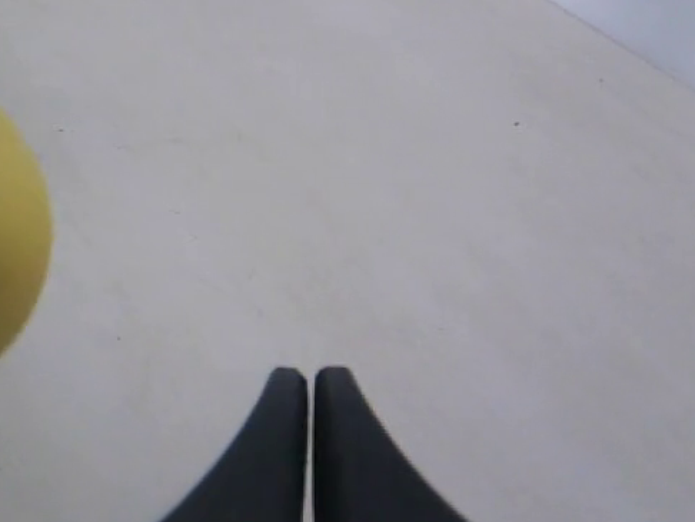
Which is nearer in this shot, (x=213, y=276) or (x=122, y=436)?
(x=122, y=436)

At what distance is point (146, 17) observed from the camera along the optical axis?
0.422 meters

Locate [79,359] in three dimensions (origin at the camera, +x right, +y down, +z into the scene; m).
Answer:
(-0.096, 0.035, 0.251)

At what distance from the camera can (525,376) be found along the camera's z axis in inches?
11.07

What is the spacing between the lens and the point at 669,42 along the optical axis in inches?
18.58

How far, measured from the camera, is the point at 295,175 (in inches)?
13.46

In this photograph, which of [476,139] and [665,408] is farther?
[476,139]

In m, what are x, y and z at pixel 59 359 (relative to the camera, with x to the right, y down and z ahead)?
(-0.102, 0.035, 0.250)

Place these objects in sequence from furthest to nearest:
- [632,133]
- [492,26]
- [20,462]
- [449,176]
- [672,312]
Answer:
[492,26]
[632,133]
[449,176]
[672,312]
[20,462]

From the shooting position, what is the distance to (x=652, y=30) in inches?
18.82

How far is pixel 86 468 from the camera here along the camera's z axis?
22.5 centimetres

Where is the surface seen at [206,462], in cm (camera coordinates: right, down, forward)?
(-4.6, 6.6, 23.3)

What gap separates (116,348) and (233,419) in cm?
5.2

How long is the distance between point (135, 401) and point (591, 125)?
30.7cm

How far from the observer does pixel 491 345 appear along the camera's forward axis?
0.950 ft

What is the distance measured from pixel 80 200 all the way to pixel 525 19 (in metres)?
0.348

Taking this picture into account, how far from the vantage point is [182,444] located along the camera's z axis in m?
0.236

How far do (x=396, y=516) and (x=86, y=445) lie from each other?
182 millimetres

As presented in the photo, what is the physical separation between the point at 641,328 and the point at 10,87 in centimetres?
32.2

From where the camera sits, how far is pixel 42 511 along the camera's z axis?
0.702ft

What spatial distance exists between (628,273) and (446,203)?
0.291ft

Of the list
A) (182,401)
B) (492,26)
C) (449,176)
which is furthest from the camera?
(492,26)

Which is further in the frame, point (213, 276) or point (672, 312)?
point (672, 312)
